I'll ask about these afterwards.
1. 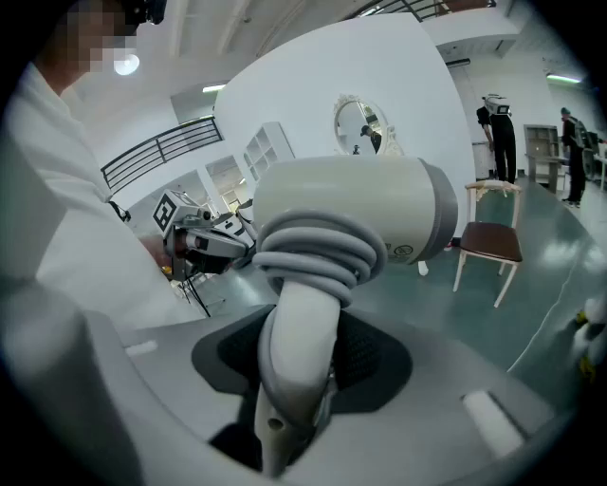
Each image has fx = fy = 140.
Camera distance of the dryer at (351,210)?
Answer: approximately 8.0 centimeters
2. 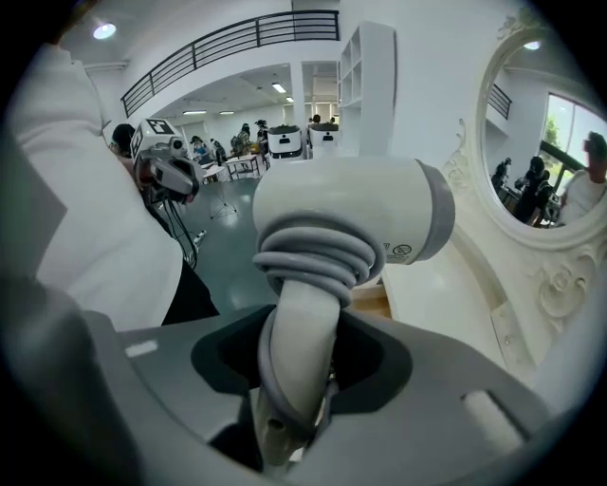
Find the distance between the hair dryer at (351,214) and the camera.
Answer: approximately 7.8 centimeters
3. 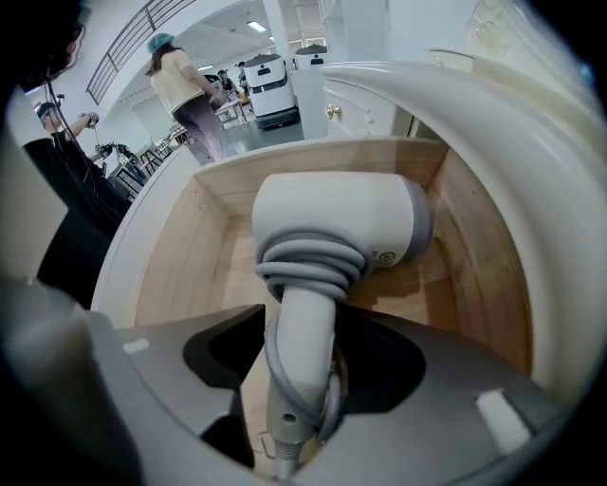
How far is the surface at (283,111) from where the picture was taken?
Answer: approximately 167.4 centimeters
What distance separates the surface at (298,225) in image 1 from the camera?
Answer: approximately 7.8 centimeters
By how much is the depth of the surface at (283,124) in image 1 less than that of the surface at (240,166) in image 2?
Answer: 179.4 centimeters
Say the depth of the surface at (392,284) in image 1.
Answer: approximately 110.2 centimeters
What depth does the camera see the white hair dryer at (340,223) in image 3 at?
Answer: approximately 8.1 centimeters
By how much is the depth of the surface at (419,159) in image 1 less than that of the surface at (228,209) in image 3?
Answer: 9.2 centimeters
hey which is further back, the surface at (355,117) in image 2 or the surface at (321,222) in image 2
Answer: the surface at (355,117) in image 2
